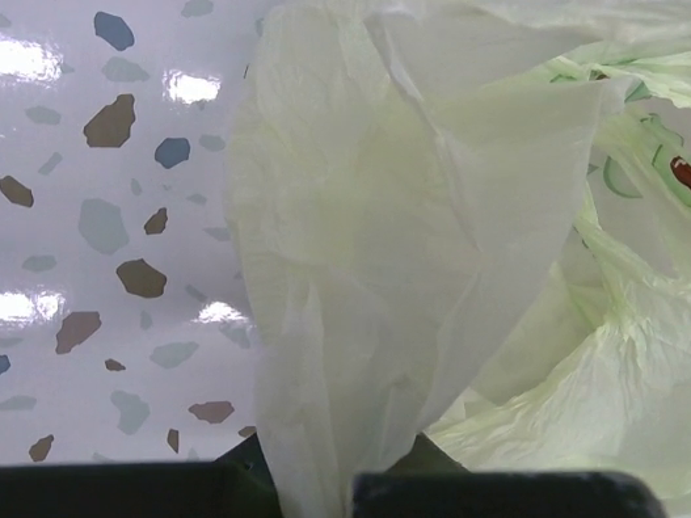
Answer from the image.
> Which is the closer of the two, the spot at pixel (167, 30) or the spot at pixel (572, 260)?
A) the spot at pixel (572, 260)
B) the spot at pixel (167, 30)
B)
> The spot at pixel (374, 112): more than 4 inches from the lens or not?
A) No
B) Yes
B)
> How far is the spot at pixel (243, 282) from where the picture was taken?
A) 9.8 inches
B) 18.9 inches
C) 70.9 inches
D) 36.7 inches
A)
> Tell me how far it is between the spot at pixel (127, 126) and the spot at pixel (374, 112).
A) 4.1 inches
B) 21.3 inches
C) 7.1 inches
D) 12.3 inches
A)
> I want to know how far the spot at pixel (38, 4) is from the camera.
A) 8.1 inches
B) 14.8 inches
A)
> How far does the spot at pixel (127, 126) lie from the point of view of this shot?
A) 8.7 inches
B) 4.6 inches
A)
